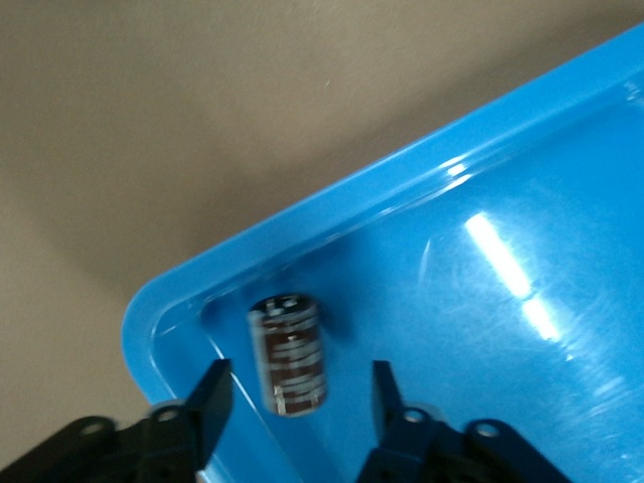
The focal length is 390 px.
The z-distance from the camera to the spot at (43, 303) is one hundred ninety-five millimetres.
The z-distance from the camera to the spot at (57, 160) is one hundred seventy-five millimetres.
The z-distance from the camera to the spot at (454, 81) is one hundred fifty-five millimetres.
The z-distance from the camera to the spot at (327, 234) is one hundred forty-seven millimetres.
